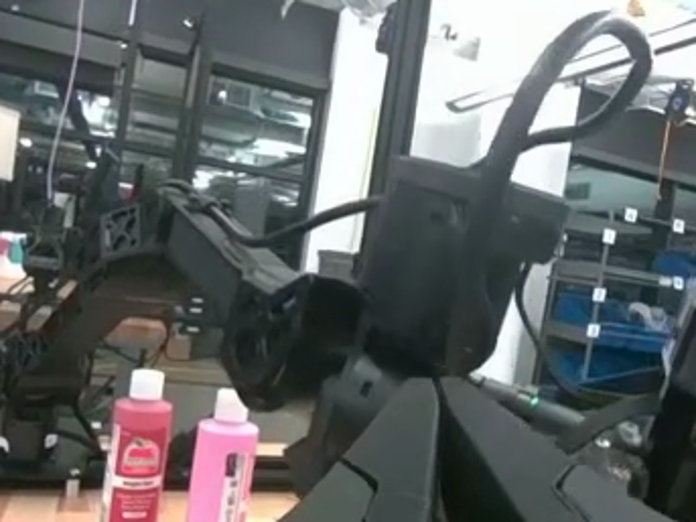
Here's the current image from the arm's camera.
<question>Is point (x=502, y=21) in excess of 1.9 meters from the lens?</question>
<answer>yep</answer>
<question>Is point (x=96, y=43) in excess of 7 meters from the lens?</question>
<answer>nope</answer>
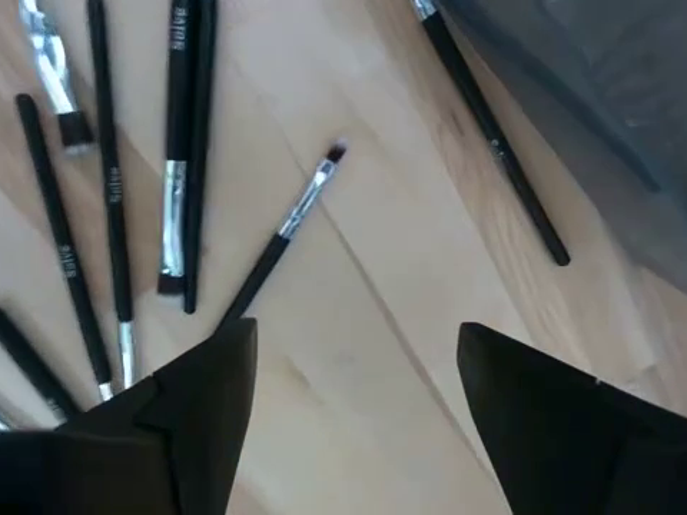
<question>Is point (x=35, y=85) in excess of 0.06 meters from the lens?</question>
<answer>yep</answer>
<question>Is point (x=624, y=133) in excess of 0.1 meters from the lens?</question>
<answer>yep</answer>
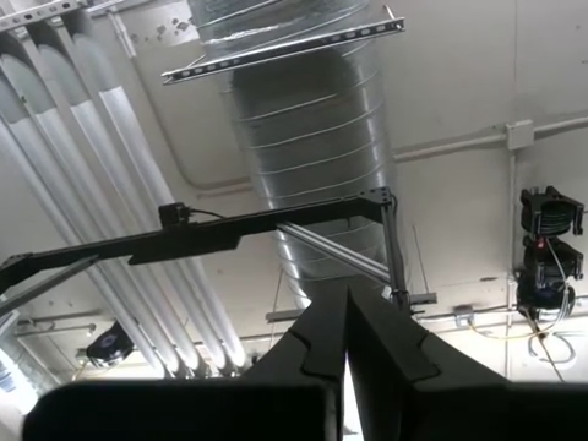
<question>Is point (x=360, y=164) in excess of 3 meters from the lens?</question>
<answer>nope</answer>
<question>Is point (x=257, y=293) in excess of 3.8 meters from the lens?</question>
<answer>nope</answer>
